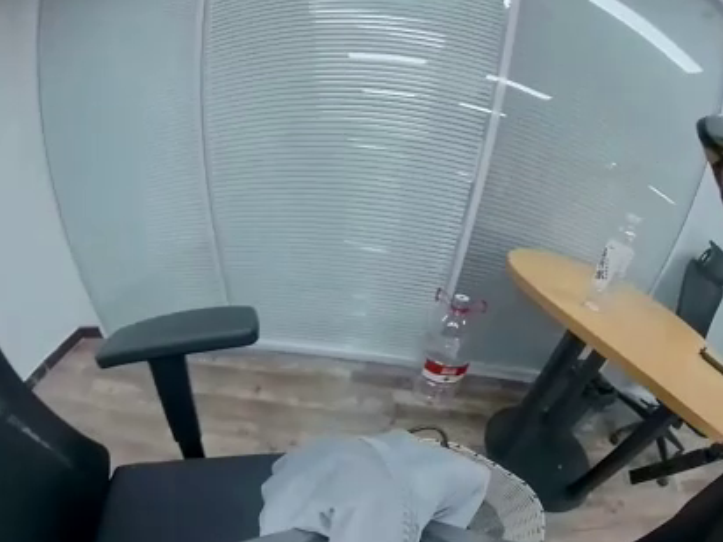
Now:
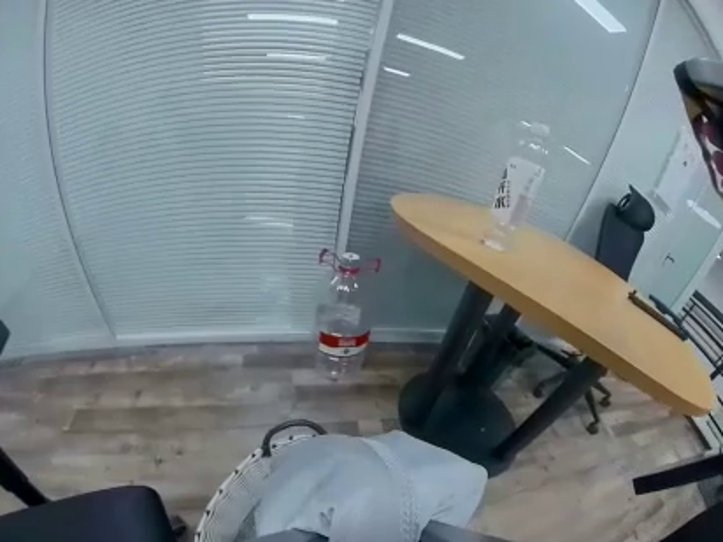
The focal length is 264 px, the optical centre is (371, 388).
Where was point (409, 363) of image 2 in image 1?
[496, 397]
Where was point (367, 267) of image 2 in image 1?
[475, 308]
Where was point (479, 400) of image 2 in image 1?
[559, 439]
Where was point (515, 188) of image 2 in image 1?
[611, 266]
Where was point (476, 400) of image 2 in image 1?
[556, 439]
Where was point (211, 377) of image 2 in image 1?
[322, 385]
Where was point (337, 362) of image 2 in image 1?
[434, 387]
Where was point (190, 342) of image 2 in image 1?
[304, 353]
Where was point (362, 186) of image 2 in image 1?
[474, 238]
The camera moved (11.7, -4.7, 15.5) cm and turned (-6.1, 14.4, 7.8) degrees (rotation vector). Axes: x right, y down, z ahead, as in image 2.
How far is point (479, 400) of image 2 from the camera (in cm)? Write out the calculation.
In image 1: (559, 439)
Lens distortion: too large to triangulate
Depth ~ 120.2 cm
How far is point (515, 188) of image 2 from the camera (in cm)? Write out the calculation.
In image 1: (611, 266)
Lens distortion: too large to triangulate
Depth ~ 33.6 cm
